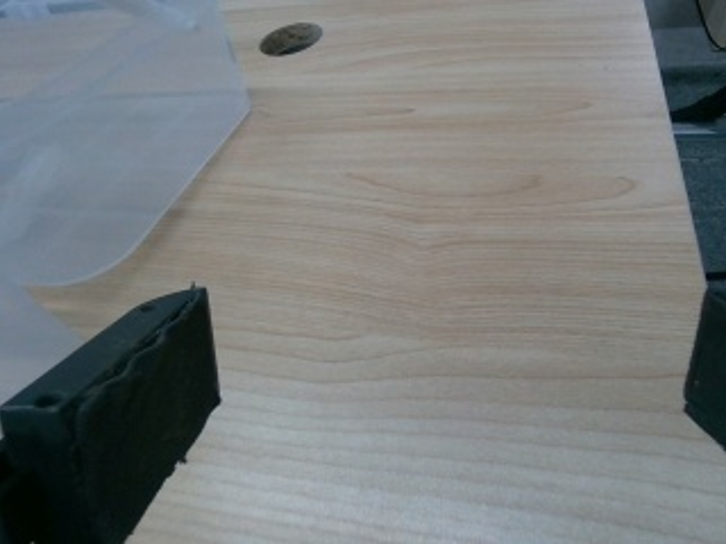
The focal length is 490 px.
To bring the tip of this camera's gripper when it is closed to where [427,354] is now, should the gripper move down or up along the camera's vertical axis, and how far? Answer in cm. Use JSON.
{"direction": "down", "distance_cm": 2.6}

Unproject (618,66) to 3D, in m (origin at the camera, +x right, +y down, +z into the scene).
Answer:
(0.149, -0.120, 0.275)

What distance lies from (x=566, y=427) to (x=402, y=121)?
19.6 cm

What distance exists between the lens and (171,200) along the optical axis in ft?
0.90

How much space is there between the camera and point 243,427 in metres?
0.19

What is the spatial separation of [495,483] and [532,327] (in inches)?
2.38

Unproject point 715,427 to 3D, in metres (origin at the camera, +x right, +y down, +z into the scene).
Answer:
(0.059, 0.026, 0.077)

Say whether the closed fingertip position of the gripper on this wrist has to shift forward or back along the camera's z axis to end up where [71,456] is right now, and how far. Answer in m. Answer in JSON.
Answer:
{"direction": "back", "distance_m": 0.052}

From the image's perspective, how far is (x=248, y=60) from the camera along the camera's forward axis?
1.241 ft

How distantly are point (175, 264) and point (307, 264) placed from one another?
69mm

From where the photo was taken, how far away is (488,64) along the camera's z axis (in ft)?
1.01

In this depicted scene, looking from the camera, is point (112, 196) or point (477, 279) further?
point (112, 196)

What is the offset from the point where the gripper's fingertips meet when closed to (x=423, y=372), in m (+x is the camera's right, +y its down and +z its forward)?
(0.004, 0.032, 0.074)

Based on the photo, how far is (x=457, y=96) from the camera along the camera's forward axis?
29.2 centimetres

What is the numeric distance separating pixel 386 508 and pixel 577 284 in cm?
11.2

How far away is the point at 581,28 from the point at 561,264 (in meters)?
0.20

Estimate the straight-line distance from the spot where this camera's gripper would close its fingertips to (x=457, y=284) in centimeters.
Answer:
9.8

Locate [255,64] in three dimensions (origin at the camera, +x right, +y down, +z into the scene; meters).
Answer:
(-0.078, -0.153, 0.371)

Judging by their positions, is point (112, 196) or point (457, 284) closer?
point (457, 284)

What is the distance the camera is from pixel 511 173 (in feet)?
0.79

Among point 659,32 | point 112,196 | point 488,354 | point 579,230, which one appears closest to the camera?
point 488,354

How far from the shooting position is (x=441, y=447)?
166 millimetres

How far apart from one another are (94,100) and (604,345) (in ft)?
0.77

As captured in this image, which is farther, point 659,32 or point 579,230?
point 659,32

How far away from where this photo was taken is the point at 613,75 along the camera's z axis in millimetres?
271

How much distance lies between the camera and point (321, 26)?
39.1cm

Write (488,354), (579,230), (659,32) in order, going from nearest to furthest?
1. (488,354)
2. (579,230)
3. (659,32)
